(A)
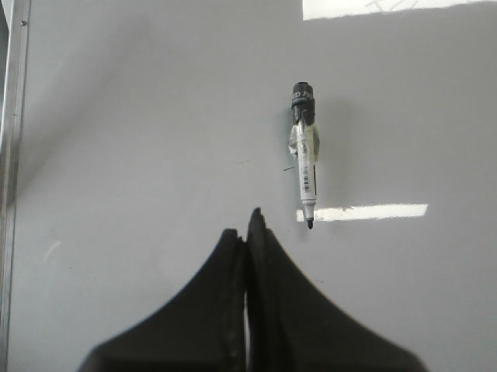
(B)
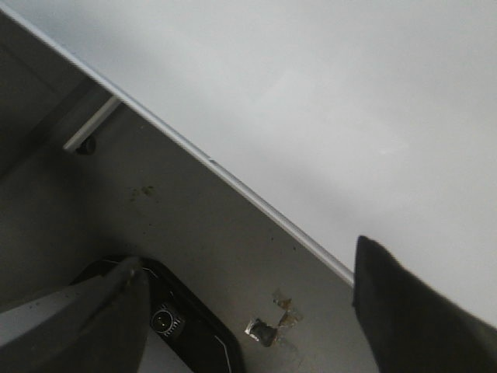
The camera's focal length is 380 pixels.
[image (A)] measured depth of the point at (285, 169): 37 centimetres
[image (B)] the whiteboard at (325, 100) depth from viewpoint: 32 centimetres
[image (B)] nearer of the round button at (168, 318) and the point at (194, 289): The round button at (168, 318)
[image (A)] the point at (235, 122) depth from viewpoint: 39 centimetres
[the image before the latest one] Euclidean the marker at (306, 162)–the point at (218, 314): 29 centimetres
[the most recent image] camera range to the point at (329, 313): 102 centimetres
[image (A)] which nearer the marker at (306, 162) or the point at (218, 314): The point at (218, 314)
